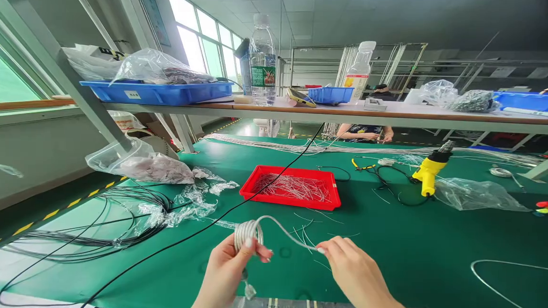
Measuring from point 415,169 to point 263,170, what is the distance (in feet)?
2.909

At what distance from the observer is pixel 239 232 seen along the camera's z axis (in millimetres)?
244

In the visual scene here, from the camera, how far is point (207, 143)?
1.151m

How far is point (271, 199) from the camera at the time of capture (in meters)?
0.563

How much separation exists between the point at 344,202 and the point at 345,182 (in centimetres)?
16.6

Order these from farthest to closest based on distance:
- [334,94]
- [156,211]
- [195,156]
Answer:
[195,156], [156,211], [334,94]

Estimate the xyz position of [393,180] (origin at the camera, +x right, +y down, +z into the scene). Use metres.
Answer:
(0.606, 0.175, 0.731)

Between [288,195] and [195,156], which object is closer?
[288,195]

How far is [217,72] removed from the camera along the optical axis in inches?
191.39

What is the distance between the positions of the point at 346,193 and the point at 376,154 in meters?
0.558

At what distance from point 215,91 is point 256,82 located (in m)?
0.214

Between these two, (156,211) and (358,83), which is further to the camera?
(156,211)

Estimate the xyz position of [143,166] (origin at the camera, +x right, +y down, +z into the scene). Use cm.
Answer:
(-51.5, 6.9, 63.0)

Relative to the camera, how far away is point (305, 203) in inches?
22.21

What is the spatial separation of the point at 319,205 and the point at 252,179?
0.312 m

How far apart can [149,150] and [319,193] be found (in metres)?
0.734

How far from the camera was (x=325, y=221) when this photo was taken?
20.04 inches

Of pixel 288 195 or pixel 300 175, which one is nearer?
pixel 288 195

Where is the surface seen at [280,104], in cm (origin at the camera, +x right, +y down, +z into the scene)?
(2.2, -18.8, 45.1)

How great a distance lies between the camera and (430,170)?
667 millimetres

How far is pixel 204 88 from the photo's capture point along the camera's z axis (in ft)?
1.574

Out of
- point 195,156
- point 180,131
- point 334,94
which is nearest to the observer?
point 334,94

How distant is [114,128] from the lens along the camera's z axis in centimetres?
56.7
